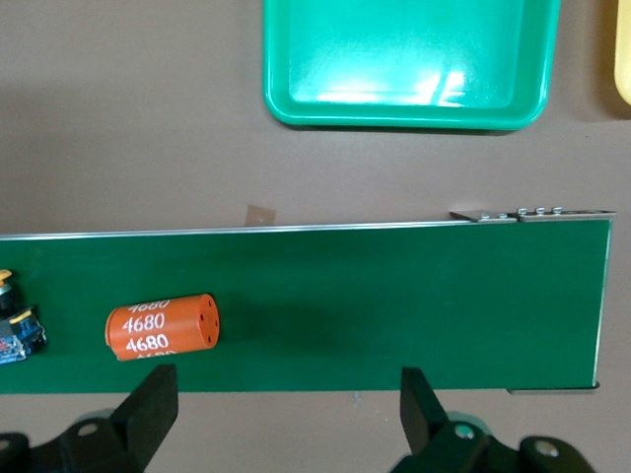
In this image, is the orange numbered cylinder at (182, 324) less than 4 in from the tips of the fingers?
no

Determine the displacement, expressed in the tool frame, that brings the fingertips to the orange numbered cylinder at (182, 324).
left 3.7 in / down 0.9 in / forward 5.2 in

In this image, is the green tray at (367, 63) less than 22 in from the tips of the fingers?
yes

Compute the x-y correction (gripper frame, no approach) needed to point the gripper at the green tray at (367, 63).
right 2.3 in / up 7.9 in

